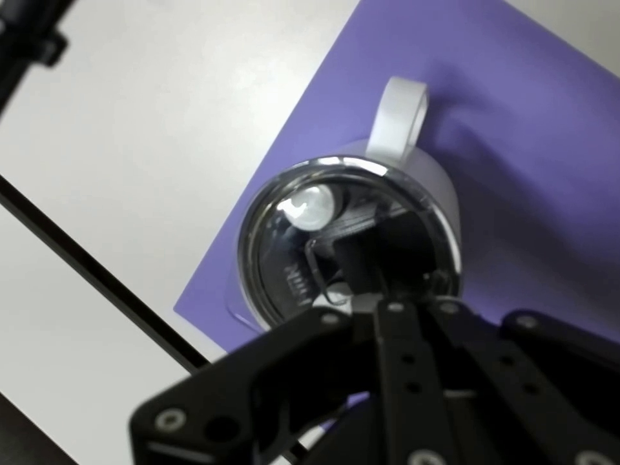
> For the lid, is its width over 0.1m?
no
> Compute the real length of the lid. Give it in meters.
approximately 0.080m
> What's the distance to the lid from the camera position (meters)?
approximately 0.181m
